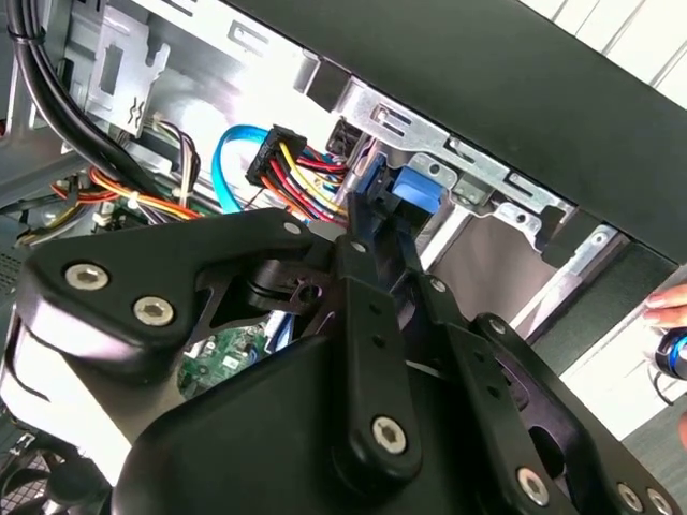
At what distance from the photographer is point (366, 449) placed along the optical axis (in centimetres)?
6.1

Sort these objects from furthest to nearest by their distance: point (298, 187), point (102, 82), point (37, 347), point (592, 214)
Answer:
point (102, 82)
point (298, 187)
point (592, 214)
point (37, 347)

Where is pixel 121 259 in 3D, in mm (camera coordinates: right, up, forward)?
(-40, -1, 76)

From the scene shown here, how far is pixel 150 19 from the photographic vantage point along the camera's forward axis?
0.741 ft

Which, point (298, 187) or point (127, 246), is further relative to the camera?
point (298, 187)

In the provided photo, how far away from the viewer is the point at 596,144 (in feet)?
0.394

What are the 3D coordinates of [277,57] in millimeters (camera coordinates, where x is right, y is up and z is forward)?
(-19, 57, 122)

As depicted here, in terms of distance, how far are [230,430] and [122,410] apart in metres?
0.018

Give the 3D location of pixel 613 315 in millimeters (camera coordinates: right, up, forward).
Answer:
(94, -21, 146)

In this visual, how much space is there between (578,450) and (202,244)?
0.299 ft

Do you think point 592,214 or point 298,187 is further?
point 298,187

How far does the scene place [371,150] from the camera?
0.528 ft

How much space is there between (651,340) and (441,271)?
201 millimetres

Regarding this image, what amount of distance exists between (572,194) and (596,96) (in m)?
0.028

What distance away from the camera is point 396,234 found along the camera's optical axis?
0.145 meters

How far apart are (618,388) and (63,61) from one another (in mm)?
520

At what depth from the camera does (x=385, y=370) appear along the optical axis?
77 millimetres

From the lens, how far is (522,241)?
0.702 ft

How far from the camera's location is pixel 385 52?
11.5 centimetres

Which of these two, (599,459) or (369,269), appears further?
(369,269)

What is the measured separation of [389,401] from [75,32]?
0.322m

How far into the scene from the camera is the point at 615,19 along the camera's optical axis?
256 millimetres

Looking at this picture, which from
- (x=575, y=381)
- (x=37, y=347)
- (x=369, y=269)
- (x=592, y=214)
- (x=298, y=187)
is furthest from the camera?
(x=575, y=381)
